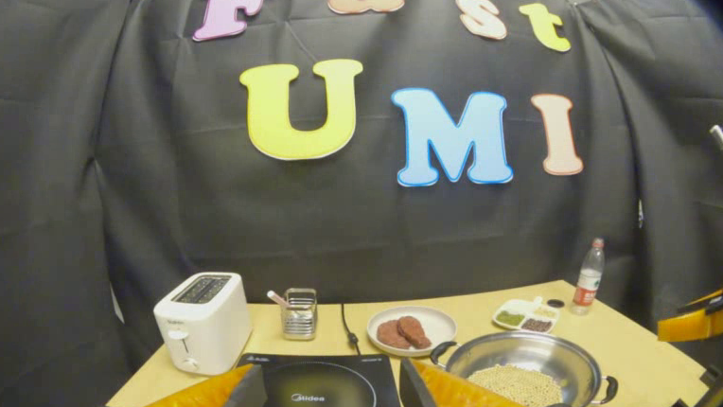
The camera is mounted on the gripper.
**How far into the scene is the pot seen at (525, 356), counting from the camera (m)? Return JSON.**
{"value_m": 0.498}

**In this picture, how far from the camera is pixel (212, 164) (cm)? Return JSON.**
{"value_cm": 80.0}

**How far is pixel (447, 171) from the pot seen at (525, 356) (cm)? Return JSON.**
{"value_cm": 60.6}

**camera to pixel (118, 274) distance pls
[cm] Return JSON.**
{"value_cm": 78.0}

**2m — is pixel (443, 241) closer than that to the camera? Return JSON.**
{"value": true}

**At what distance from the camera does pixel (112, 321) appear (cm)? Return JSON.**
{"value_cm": 66.7}

